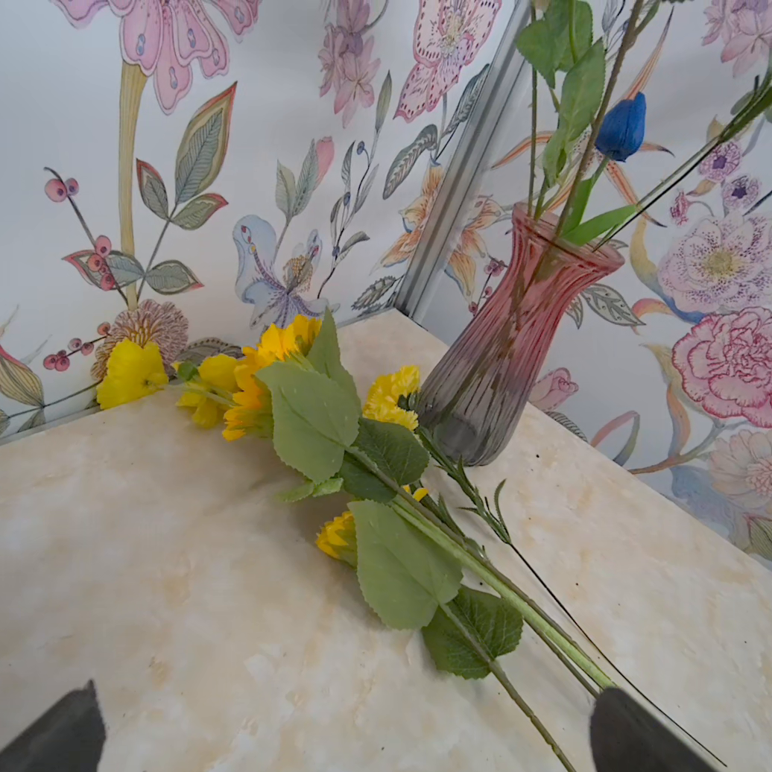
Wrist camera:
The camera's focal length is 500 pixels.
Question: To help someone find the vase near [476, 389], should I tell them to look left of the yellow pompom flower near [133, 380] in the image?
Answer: no

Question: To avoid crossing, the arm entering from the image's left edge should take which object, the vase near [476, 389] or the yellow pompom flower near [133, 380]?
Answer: the yellow pompom flower

